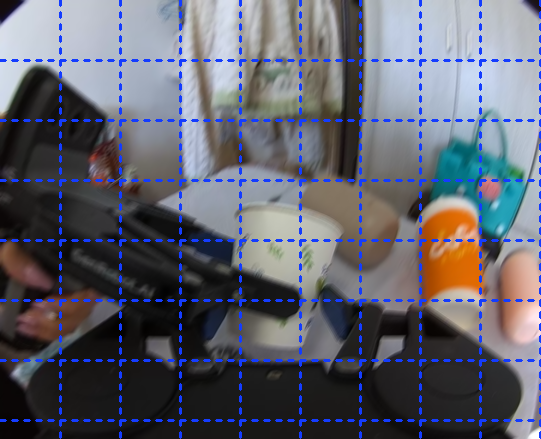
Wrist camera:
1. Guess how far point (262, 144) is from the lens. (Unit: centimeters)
134.5
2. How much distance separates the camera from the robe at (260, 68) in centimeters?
61.8
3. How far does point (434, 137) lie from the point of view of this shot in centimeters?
70.3
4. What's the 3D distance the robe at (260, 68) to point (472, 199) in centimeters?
73.0
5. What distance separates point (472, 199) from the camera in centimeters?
55.9
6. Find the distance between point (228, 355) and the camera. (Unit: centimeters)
19.0
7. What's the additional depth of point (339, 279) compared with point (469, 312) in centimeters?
9.6
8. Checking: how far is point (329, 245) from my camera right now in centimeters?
13.2
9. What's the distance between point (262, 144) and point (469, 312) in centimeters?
133.7
